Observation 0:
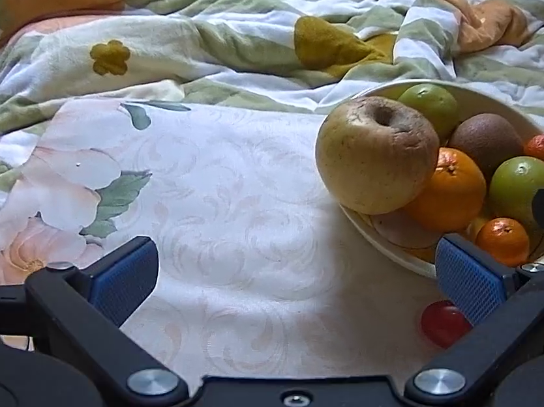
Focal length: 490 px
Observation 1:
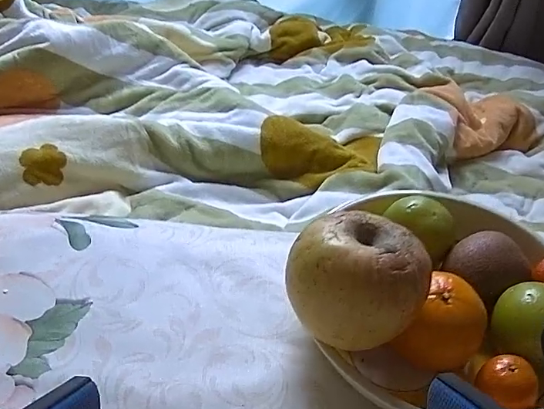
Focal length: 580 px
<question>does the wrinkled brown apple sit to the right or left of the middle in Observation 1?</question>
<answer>right</answer>
